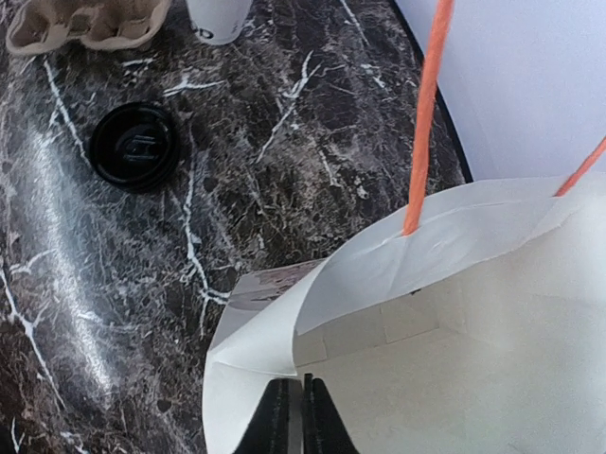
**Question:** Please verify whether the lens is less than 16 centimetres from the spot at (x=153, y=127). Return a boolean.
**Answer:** false

